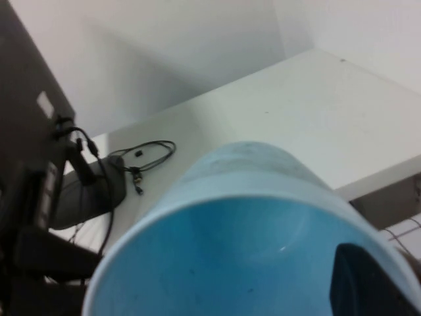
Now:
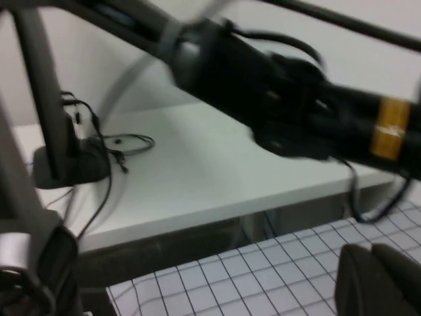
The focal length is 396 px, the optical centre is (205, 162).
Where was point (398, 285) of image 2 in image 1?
on the gripper
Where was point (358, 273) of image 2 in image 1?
on the gripper
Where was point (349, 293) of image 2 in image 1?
on the gripper
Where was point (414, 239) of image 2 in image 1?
out of view
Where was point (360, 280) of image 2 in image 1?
on the gripper
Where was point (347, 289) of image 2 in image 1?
on the gripper
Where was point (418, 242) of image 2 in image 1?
out of view
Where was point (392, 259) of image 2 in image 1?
on the gripper
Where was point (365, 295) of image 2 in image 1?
on the gripper
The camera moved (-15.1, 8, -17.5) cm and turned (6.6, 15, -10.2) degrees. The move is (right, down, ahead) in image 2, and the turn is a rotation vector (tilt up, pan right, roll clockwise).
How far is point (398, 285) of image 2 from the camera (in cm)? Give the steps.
Match in image 1: it moves with the camera, so can't triangulate
Depth by eye ~ 8.8 cm
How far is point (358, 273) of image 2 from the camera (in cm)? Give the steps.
Match in image 1: it moves with the camera, so can't triangulate
Depth by eye ~ 9.3 cm
